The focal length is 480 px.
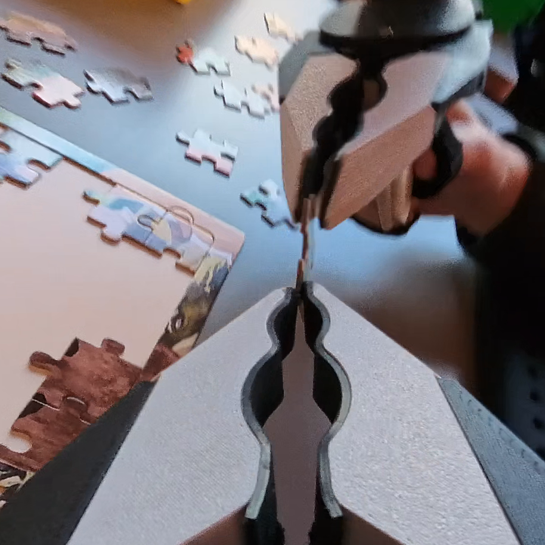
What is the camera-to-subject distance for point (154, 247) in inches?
10.70

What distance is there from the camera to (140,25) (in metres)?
0.42

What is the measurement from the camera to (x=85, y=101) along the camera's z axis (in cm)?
33.3

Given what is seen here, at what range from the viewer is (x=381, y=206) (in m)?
0.21

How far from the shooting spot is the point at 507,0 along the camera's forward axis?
84.4cm

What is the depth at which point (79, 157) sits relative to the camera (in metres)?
0.29

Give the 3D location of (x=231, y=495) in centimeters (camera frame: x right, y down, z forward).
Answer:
(-0.6, 3.4, 6.9)

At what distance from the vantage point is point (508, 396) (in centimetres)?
28.1

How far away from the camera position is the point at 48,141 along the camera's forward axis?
293mm

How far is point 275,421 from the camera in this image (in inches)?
9.03
